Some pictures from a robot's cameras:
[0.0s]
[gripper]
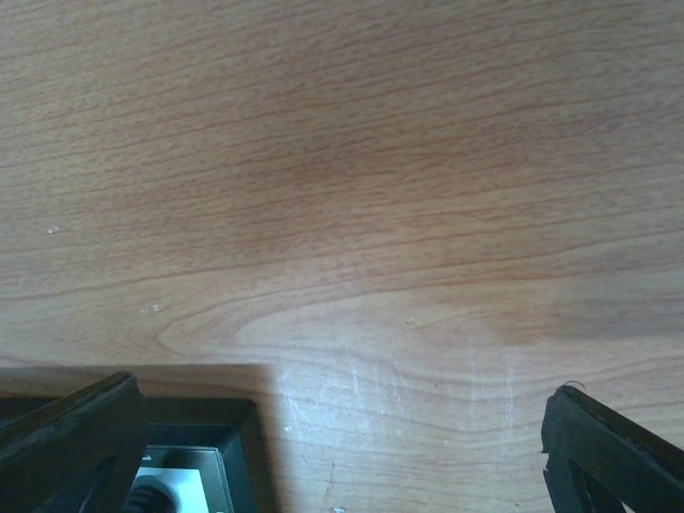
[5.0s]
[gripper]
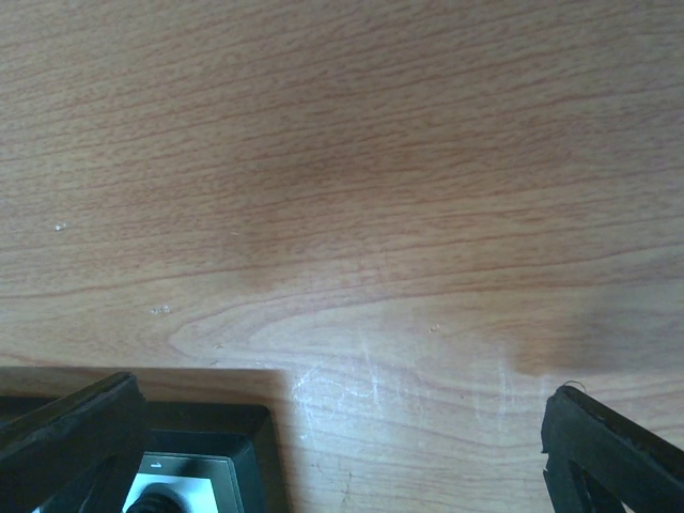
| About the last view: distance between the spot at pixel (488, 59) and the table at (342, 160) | 1.5 in |
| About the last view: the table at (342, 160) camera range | 4.0 in |
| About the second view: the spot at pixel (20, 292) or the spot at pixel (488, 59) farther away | the spot at pixel (20, 292) |
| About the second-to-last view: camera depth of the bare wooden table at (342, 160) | 4.2 in |
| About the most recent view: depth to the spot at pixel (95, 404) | 3.2 in |
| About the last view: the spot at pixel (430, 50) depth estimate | 3.5 in |
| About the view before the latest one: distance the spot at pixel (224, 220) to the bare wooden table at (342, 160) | 1.5 in |
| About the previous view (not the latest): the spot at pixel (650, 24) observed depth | 3.5 in |
